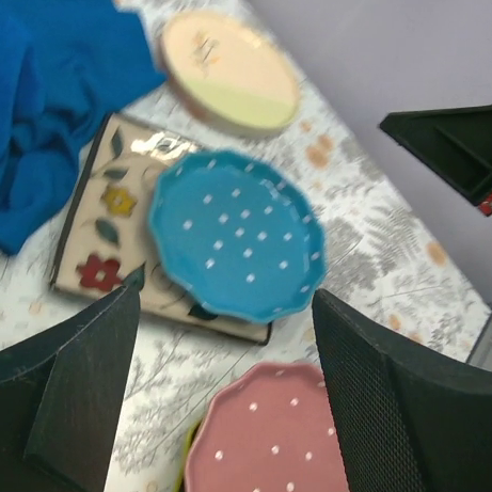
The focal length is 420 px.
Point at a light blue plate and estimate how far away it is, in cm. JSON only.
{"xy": [240, 237], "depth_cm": 43.6}
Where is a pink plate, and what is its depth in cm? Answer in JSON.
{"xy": [267, 445], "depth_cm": 34.4}
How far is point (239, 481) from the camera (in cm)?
32.3
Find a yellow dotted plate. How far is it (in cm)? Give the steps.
Position in the image: (236, 82)
Edges: (161, 41), (297, 109)
Span in pixels = sqrt((297 - 161)^2 + (109 - 41)^2) = 152 px
Physical span ≈ 20.4 cm
Distance = focal length * physical span / span in pixels = 420 * 20.4 / 152 = 56.4 cm
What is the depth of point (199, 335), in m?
0.395
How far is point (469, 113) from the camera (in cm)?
27.6
